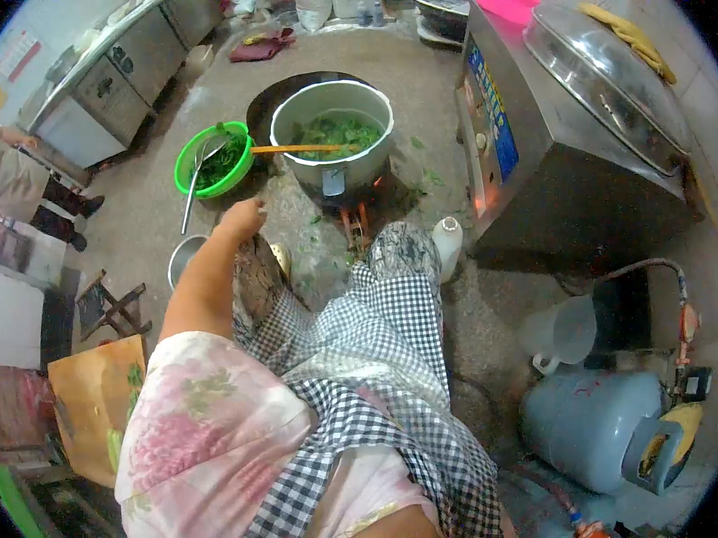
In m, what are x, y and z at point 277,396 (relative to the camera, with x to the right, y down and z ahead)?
(-0.065, 0.103, 0.200)

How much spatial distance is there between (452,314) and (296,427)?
0.840 metres

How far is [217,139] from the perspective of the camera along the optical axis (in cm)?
94.6

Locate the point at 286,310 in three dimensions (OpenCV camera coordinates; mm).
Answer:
(-138, 79, 508)

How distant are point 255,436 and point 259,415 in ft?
0.068

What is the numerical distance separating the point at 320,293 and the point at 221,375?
2.506 ft

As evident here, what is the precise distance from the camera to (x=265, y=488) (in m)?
0.111

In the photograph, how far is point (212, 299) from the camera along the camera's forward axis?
0.298 meters

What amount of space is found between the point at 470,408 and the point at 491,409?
0.076 m

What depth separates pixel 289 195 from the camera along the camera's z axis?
107.9 centimetres

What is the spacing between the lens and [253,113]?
91.8 cm

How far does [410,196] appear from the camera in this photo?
0.988 meters

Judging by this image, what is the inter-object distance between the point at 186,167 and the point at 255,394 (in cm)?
110.7

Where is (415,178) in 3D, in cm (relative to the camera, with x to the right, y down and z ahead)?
(22.5, -35.6, 103.5)

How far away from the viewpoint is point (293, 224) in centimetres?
107.6

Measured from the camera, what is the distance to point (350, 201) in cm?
90.9

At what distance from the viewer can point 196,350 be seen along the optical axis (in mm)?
197
